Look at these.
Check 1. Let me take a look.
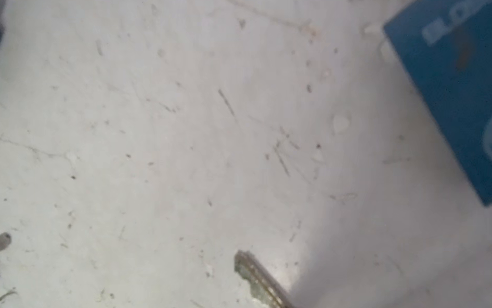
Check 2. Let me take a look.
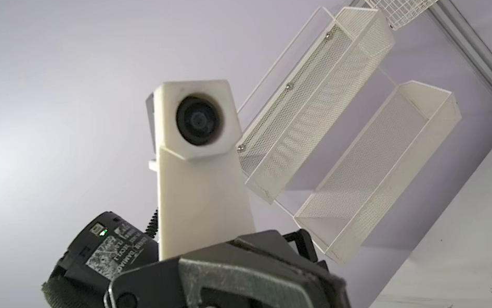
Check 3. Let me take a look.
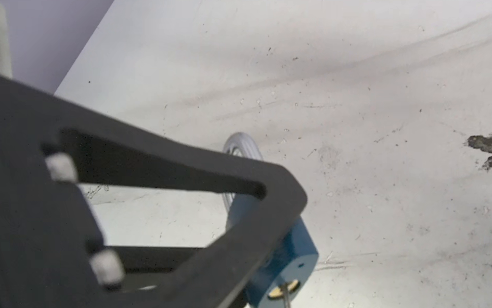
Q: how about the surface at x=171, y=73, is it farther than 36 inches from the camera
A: no
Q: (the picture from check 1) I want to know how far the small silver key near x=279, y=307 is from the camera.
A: 3.8 inches
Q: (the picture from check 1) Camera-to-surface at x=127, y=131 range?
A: 4.2 inches
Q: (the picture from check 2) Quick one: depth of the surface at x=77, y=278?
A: 8.5 inches
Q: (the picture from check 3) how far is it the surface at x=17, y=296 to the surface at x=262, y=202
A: 2.2 inches
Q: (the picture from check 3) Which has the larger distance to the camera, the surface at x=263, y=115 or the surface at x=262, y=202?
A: the surface at x=263, y=115
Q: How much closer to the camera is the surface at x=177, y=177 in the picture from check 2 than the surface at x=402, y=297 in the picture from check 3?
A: 1.9 inches
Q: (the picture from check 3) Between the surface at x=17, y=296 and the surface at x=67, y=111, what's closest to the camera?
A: the surface at x=17, y=296
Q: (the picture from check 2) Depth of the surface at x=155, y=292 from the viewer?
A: 5.6 inches
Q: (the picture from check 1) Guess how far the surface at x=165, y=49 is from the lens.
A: 3.8 inches
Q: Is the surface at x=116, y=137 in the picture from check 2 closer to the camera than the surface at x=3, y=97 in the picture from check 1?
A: no
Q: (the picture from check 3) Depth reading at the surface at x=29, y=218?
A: 2.3 inches
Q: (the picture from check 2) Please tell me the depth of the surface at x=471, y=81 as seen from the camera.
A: 27.4 inches
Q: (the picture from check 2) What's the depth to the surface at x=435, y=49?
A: 27.5 inches
